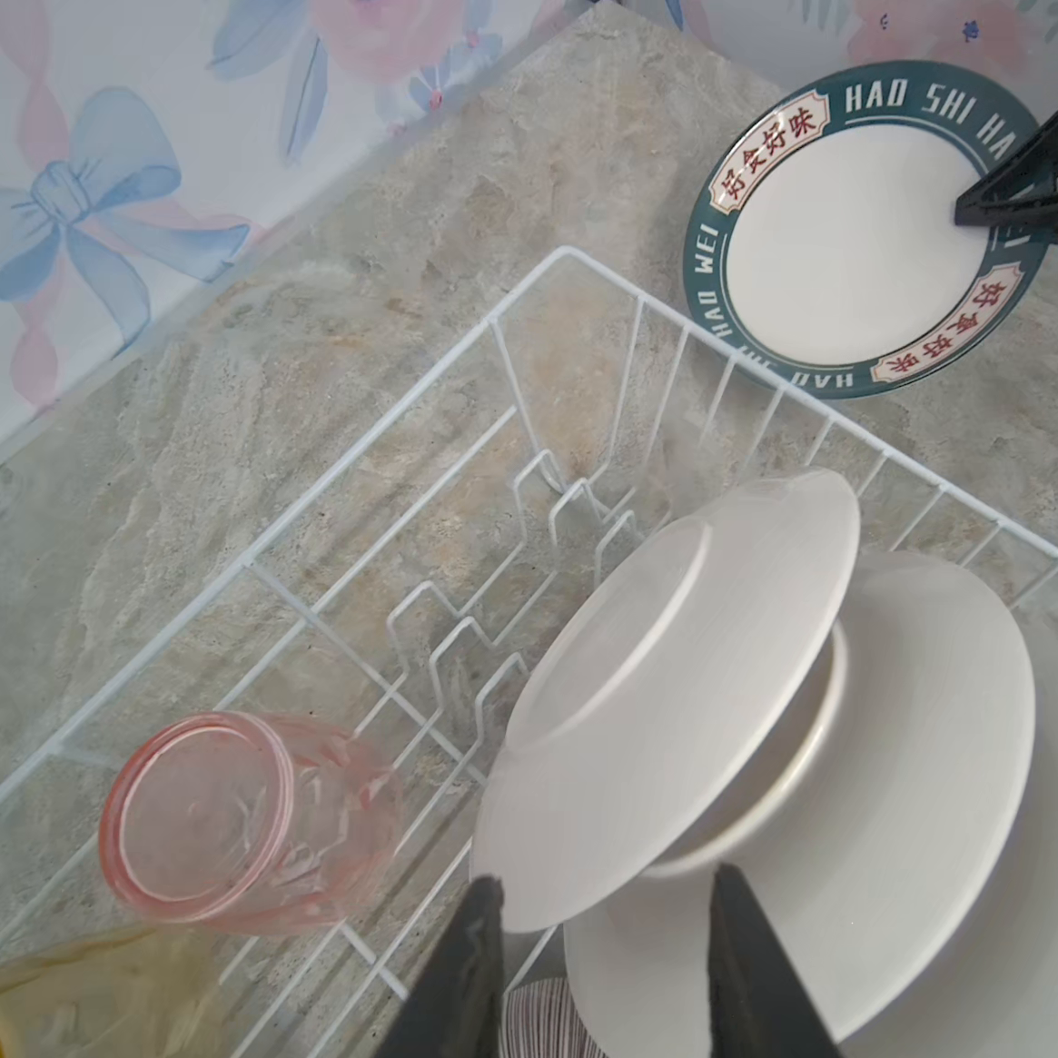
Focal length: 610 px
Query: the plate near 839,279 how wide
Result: My estimate is 7.7in.
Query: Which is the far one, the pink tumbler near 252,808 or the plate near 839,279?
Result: The plate, by depth.
